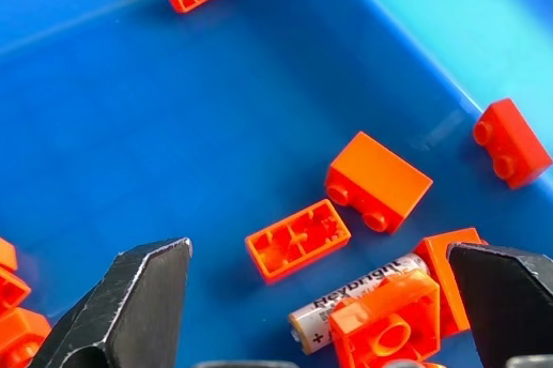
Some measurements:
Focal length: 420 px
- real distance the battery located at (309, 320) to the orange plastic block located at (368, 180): 5.6 centimetres.
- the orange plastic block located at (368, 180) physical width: 3.3 centimetres.
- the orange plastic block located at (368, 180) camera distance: 15.6 centimetres.
